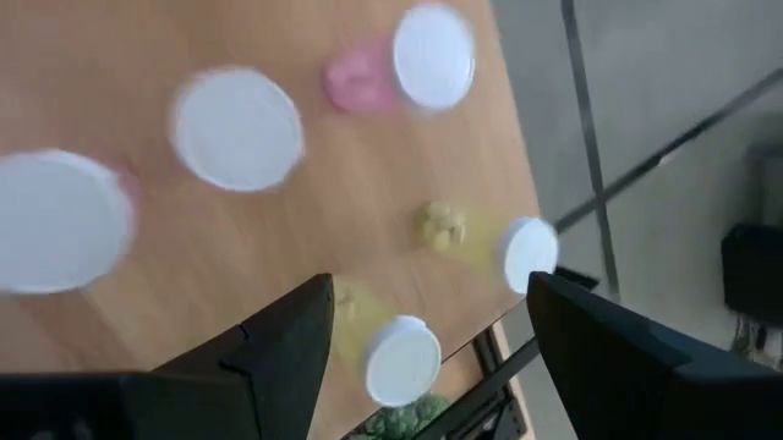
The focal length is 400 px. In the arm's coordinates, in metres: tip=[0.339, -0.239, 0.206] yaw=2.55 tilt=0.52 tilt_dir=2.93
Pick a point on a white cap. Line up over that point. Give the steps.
White cap: at (235, 135)
Spot straight below the gripper: (348, 241)
Error right in the image: about -0.049 m
Error up in the image: about 0.041 m
Image right, in the arm's axes = (cos(yaw), sin(yaw)) = (cos(2.55), sin(2.55)) = (-0.830, 0.558)
Image up, in the arm's axes = (-sin(yaw), cos(yaw)) = (-0.558, -0.830)
Move = error right * image right + error up * image up = -0.049 * (-0.830, 0.558) + 0.041 * (-0.558, -0.830) = (0.018, -0.061) m
New position = tip + move = (0.339, -0.239) + (0.018, -0.061) = (0.357, -0.300) m
Distance to move = sqrt(0.018^2 + (-0.061)^2) = 0.064 m
Lined up before the move (within 0.02 m)? 0.064 >= 0.02, so no
